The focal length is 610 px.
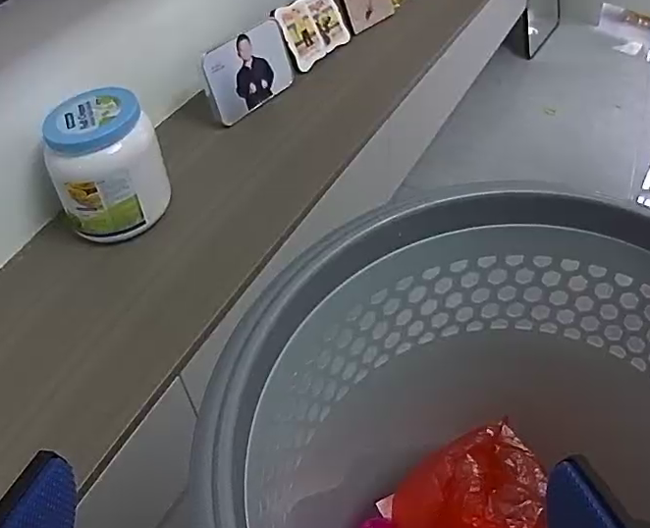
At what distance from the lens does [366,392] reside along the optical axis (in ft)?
1.000

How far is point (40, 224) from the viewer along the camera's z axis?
0.752 metres

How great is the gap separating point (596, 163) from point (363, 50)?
0.764 m

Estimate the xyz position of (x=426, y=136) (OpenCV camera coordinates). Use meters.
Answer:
(0.199, -0.250, 1.151)

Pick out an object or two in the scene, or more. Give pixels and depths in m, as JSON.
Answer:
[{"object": "round grey perforated plastic basket", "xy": [509, 312], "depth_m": 0.309}, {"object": "pale blue lid", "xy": [92, 120], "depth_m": 0.657}, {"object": "long grey-brown wooden shelf", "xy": [155, 273], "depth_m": 0.694}]

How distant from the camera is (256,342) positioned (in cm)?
21.1

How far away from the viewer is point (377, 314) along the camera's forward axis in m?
0.278

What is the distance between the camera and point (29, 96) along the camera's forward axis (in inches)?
26.40

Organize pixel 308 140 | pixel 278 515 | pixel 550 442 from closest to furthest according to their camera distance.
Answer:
pixel 278 515
pixel 550 442
pixel 308 140

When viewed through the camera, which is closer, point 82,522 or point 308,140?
point 82,522

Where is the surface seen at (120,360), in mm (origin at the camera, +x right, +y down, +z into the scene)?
(-217, 102, 607)

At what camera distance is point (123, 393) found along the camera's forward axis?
0.580 m

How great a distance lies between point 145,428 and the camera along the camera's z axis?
57.5 cm

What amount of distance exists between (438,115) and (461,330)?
94.1 cm

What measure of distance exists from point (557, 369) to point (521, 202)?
0.111 metres

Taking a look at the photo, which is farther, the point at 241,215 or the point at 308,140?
the point at 308,140

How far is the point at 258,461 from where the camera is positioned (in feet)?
0.698

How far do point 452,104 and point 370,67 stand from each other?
29.5cm
